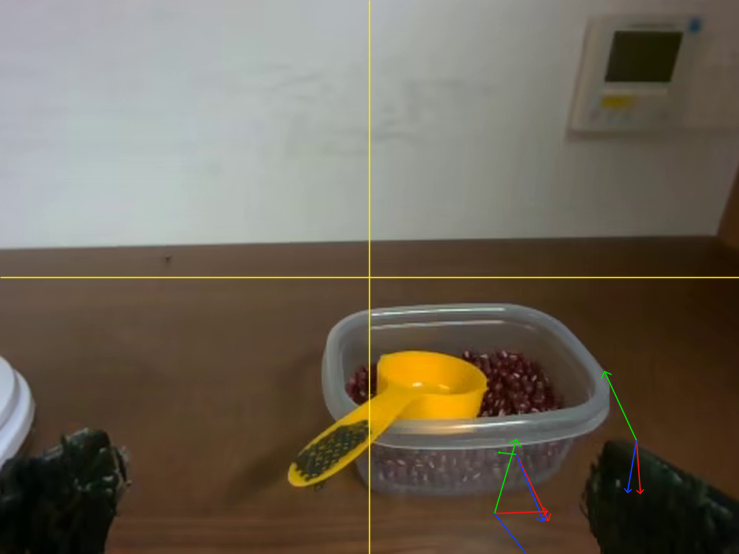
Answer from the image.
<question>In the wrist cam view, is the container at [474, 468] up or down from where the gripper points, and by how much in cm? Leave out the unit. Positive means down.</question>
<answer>14.2</answer>
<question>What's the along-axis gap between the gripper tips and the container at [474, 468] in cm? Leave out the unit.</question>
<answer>13.7</answer>
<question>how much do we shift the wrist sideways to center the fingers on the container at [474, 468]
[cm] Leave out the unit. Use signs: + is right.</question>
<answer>6.4</answer>
